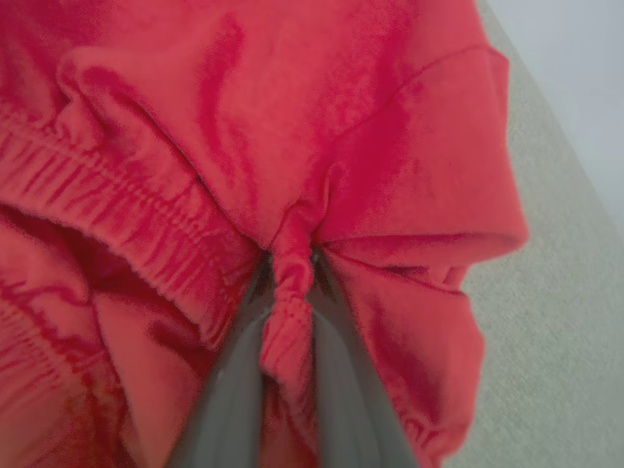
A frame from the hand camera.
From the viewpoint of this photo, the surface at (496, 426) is 0.143 m away.
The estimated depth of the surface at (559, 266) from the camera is 0.186 m.
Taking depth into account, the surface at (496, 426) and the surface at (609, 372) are 0.123 m apart.
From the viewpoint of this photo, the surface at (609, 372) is 0.203 m away.
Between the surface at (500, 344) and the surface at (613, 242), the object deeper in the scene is the surface at (613, 242).
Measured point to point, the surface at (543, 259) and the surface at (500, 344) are 0.061 m apart.
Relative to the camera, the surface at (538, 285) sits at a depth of 0.172 m.
